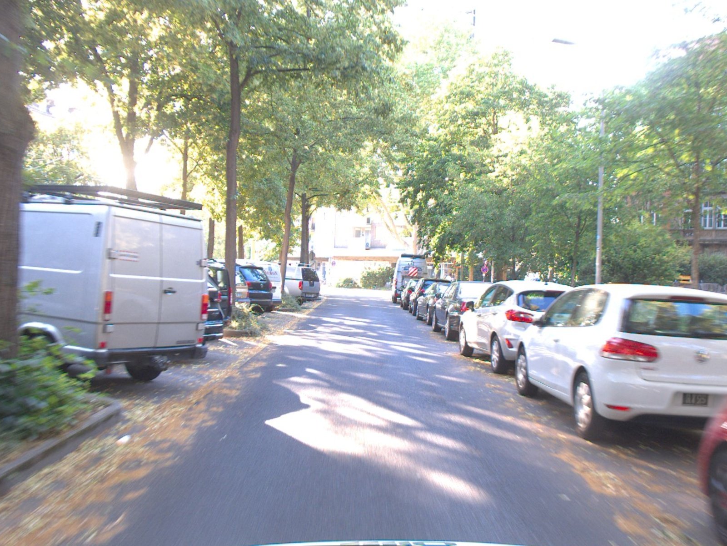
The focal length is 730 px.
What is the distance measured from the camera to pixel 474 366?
1247 centimetres

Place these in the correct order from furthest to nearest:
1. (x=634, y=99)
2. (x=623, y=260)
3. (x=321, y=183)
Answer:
1. (x=321, y=183)
2. (x=623, y=260)
3. (x=634, y=99)

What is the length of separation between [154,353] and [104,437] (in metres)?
2.36

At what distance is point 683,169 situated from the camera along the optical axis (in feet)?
43.5

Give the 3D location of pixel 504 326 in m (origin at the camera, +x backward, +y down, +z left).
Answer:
(-11.86, 0.83, -2.28)

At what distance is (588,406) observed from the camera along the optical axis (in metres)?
7.21

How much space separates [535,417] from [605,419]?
1232 millimetres

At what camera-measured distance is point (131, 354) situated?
27.7 feet

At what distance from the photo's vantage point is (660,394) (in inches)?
241

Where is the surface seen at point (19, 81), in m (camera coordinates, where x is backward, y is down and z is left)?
(-5.87, -1.46, 2.76)

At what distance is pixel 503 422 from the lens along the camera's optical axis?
300 inches

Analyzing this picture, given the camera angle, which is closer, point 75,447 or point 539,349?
point 75,447

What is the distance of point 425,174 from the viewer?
3752 centimetres

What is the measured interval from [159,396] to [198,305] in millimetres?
1262

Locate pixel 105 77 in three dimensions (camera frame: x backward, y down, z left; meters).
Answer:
(-5.83, -1.49, 2.06)

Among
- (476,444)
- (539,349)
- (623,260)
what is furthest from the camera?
(623,260)

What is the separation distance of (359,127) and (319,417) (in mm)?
21577

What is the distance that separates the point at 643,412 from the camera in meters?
6.69

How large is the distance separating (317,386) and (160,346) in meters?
2.11

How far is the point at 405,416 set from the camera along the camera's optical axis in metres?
7.88

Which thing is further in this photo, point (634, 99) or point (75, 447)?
point (634, 99)

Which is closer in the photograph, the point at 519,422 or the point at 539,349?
the point at 519,422

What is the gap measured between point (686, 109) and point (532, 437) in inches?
316
